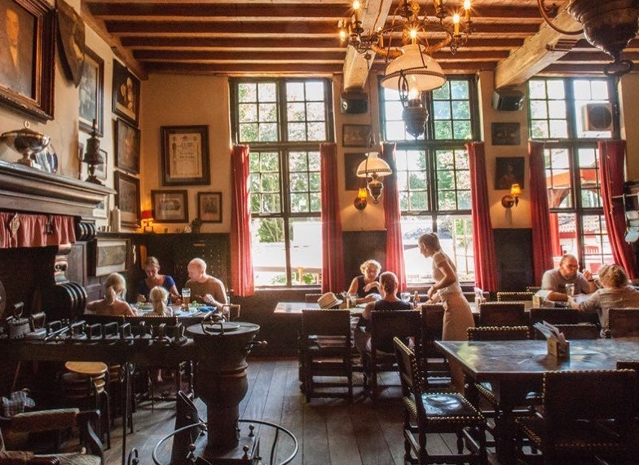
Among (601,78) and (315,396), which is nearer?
(315,396)

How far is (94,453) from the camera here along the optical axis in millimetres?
2247

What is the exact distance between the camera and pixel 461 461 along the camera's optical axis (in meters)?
2.70

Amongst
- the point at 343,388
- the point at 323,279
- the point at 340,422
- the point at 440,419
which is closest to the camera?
the point at 440,419

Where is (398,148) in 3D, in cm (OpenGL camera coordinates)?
(136, 145, -760)

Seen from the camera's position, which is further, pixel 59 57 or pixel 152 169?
pixel 152 169

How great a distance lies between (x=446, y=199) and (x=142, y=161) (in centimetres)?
514

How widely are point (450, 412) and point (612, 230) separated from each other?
6.40m

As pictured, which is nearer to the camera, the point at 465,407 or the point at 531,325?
the point at 465,407

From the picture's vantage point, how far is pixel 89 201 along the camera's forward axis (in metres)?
4.28

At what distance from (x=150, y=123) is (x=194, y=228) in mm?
1907

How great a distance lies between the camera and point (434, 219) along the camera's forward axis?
7649mm

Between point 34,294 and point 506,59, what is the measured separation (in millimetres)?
7283

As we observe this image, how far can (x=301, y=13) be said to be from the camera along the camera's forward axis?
18.2 feet

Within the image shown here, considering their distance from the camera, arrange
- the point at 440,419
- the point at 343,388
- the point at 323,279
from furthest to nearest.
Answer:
the point at 323,279
the point at 343,388
the point at 440,419

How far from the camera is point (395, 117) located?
25.2 ft

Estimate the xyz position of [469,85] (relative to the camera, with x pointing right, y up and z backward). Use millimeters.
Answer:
(2645, 2591, -7816)

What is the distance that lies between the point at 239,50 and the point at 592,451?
6.44 metres

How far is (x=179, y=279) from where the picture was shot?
6.98m

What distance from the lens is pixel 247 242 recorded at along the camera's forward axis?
7.09 m

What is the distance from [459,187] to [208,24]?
4762 mm

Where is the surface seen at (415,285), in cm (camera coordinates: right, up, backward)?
(159, -87, -738)

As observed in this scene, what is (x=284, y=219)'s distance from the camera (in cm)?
750
